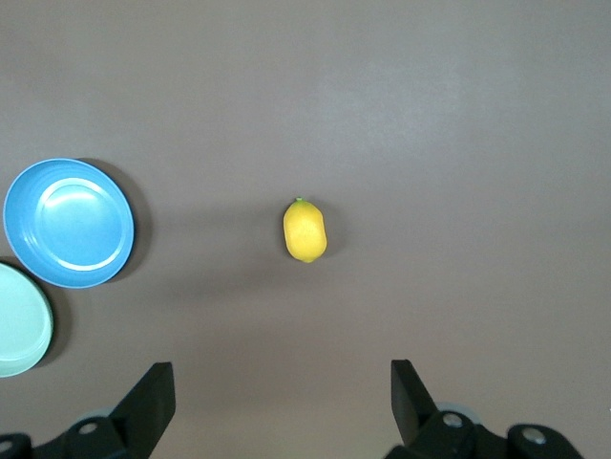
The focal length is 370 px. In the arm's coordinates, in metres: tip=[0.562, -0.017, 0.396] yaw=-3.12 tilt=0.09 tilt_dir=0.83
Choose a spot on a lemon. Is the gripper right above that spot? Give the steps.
Lemon: pixel (304, 224)
Spot straight below the gripper: (312, 230)
Error right in the image ≈ -0.011 m
Error up in the image ≈ 0.008 m
Image right, in the arm's axes = (cos(yaw), sin(yaw)) = (cos(-3.12), sin(-3.12)) = (-1.000, -0.022)
Image up, in the arm's axes = (-sin(yaw), cos(yaw)) = (0.022, -1.000)
Move = error right * image right + error up * image up = -0.011 * (-1.000, -0.022) + 0.008 * (0.022, -1.000) = (0.011, -0.008) m
New position = tip + move = (0.562, -0.017) + (0.011, -0.008) = (0.573, -0.025) m
Length of the move = sqrt(0.011^2 + (-0.008)^2) = 0.014 m
Lined up (within 0.02 m)? 0.014 < 0.02, so yes
